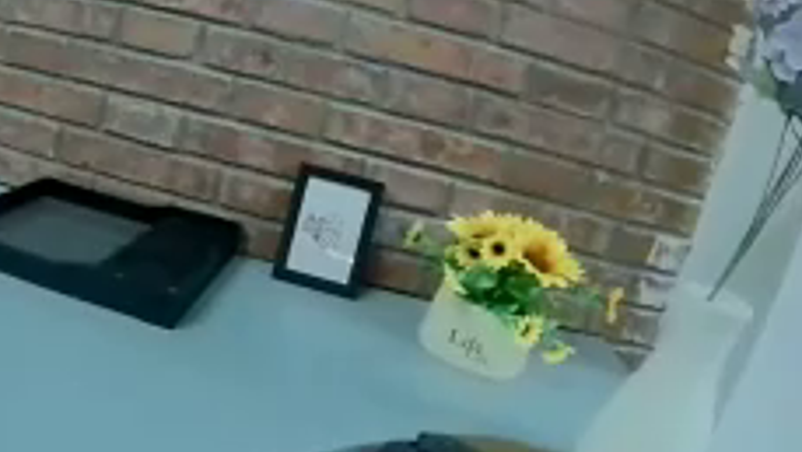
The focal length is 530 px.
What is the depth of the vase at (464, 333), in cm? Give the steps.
Real span ≈ 12.0 cm
Edge pixels: (431, 308), (517, 374)
Span in pixels = √((517 - 431)² + (374 - 308)²) = 108 px
Distance from the camera = focal length · real span / span in pixels = 530 · 12.0 / 108 = 58.9 cm
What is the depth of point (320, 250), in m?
0.670
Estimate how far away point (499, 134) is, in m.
0.687
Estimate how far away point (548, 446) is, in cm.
46.5
